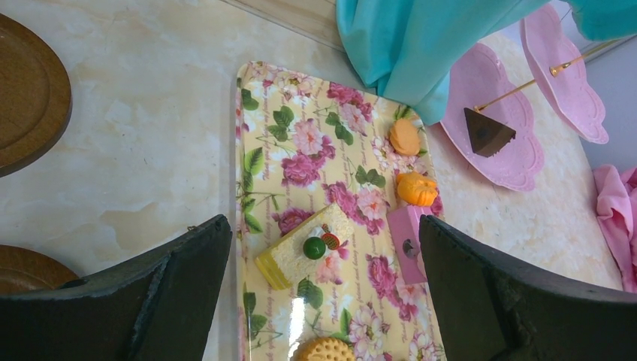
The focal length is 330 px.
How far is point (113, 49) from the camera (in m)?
0.228
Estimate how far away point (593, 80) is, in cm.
73.3
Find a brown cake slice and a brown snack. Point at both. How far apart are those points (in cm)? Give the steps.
Brown cake slice: at (492, 134), depth ≈ 41.1 cm
Brown snack: at (403, 131), depth ≈ 33.6 cm
Gap in the image plane ≈ 13.2 cm
Depth gap = 41.1 - 33.6 = 7.5 cm
Straight-line distance = √(gap in the image plane² + depth gap²) = √(13.2² + 7.5²) = 15.2 cm
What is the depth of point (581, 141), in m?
0.712
